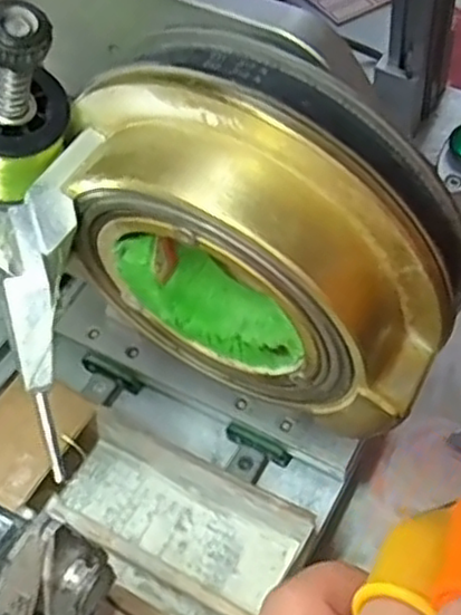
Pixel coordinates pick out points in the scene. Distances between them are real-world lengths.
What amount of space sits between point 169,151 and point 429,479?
20.7 cm

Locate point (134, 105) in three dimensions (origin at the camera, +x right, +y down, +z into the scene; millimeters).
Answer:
(-23, -50, 188)

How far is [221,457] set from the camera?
1.044ft

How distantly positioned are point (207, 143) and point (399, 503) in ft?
0.66

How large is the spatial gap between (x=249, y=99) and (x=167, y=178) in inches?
1.01

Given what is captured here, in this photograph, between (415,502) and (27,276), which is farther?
(415,502)

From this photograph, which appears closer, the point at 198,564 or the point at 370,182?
the point at 370,182

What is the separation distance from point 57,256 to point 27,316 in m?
0.02

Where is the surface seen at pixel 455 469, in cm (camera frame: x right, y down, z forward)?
(9.7, 6.9, 32.2)

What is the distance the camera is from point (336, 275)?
175 mm

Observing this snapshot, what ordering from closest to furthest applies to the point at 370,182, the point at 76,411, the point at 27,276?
the point at 370,182 < the point at 27,276 < the point at 76,411

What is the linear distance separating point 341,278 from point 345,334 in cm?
1.4

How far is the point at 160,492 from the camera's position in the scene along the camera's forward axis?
0.31m

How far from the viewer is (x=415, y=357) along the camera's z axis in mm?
202

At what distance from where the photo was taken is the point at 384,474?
32.7cm

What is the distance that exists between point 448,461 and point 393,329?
0.477 feet

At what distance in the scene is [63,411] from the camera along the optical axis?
29.6 centimetres

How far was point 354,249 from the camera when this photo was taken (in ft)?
0.58

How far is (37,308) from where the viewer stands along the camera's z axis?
0.19 m

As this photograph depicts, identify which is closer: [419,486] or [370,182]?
[370,182]

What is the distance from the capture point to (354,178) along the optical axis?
0.16m

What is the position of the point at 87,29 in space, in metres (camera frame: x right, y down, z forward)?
(-0.039, -0.078, 0.213)

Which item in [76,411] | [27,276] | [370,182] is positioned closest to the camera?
[370,182]
